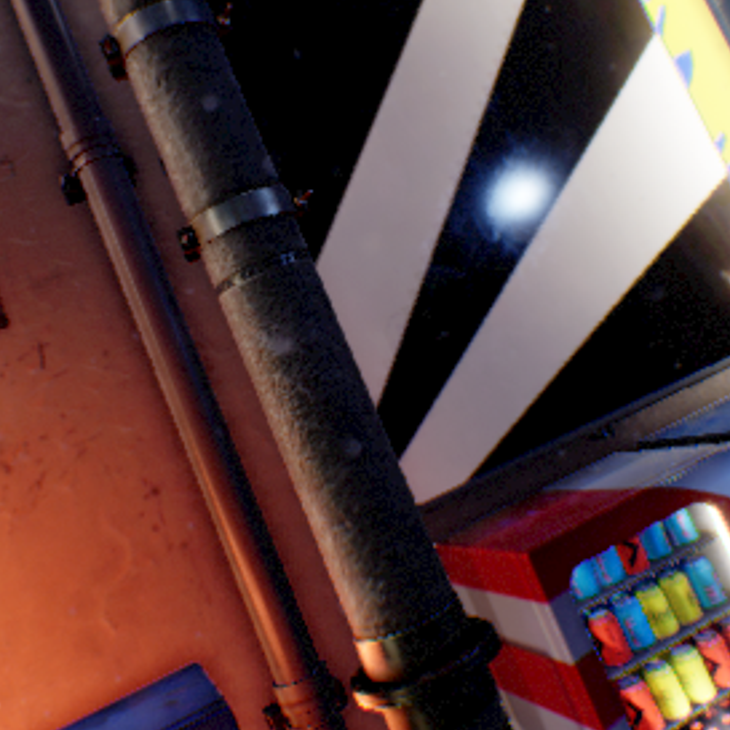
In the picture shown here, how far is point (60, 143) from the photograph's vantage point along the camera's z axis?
3964 millimetres

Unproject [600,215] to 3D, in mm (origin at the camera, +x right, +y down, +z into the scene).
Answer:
(1231, -819, 4621)

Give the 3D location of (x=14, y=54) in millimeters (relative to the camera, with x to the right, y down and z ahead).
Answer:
(-1736, -1539, 3955)

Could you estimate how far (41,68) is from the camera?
12.1ft

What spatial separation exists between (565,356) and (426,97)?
1.51m

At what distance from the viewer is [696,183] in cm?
485

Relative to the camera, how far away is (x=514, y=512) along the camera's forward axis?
4.18 meters

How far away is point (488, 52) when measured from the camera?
4.57 meters

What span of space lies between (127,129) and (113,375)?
123 centimetres

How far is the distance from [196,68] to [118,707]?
2832mm

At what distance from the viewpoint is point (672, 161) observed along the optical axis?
4.82 metres

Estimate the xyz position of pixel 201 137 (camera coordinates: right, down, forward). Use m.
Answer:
(-0.32, -0.45, 1.61)

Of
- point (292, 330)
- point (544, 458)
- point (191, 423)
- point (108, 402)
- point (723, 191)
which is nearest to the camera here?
point (292, 330)

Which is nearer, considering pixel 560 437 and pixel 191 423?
pixel 191 423

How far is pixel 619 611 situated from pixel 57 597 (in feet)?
7.70

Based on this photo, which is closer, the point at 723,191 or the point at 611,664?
the point at 611,664

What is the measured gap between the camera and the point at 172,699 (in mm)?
3349

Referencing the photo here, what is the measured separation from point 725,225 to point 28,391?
3772 millimetres

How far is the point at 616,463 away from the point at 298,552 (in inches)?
62.7

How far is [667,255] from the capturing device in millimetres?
4707

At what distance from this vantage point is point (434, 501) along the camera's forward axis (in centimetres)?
409

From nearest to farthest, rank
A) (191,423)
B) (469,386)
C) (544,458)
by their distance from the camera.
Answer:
(191,423)
(469,386)
(544,458)

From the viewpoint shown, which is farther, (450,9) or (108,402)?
(450,9)
